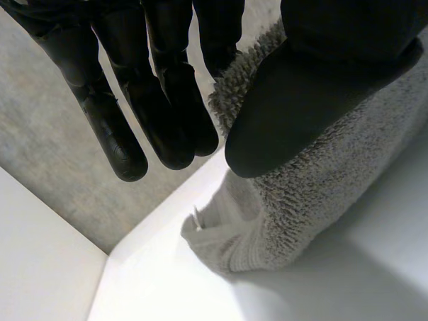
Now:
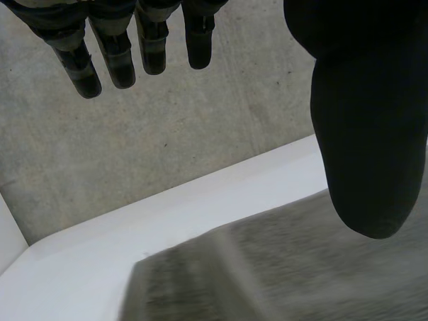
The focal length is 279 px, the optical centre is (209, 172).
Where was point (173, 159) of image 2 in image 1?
hidden
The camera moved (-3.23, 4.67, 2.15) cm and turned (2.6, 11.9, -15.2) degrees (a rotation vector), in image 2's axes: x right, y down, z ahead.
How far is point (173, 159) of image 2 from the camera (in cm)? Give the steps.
Same point in image 1: hidden, so can't triangulate
Depth ≈ 68.8 cm
